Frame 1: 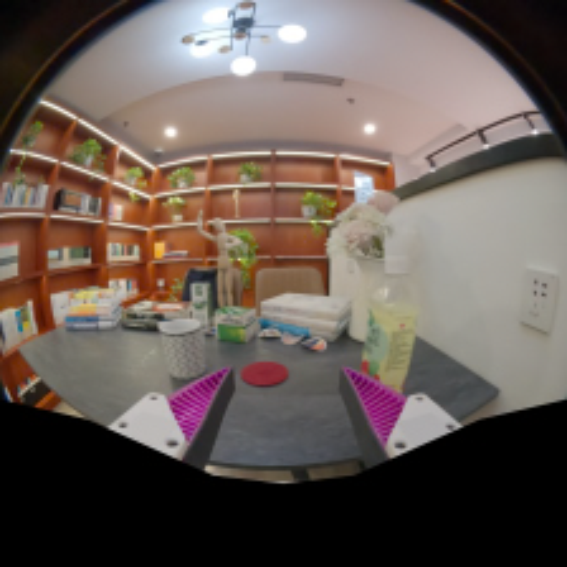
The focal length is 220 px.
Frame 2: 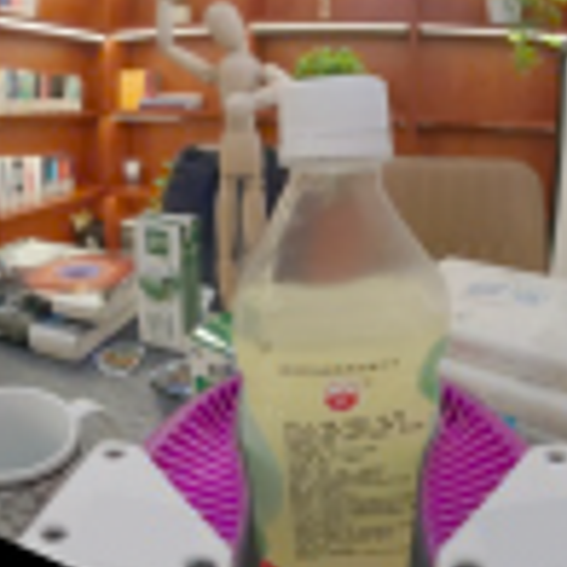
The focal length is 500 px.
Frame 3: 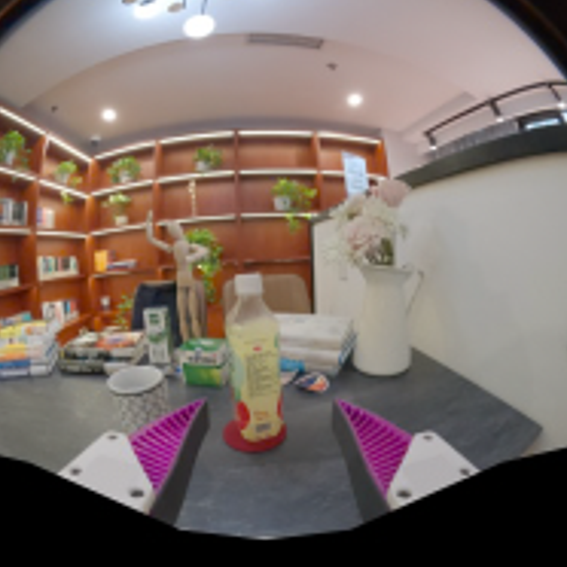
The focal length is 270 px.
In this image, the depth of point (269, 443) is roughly 30 centimetres.
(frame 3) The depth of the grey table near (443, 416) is 30 centimetres.
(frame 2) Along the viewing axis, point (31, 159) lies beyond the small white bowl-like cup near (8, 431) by 192 centimetres.
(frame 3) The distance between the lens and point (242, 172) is 237 centimetres.
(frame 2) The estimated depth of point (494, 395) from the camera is 34 centimetres.
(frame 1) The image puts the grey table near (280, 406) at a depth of 29 centimetres.
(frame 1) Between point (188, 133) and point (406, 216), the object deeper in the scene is point (188, 133).
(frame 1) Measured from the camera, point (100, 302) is 56 centimetres away.
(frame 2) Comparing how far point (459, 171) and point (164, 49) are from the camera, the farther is point (459, 171).
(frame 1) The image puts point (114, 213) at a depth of 180 centimetres.
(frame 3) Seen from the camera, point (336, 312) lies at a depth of 119 centimetres.
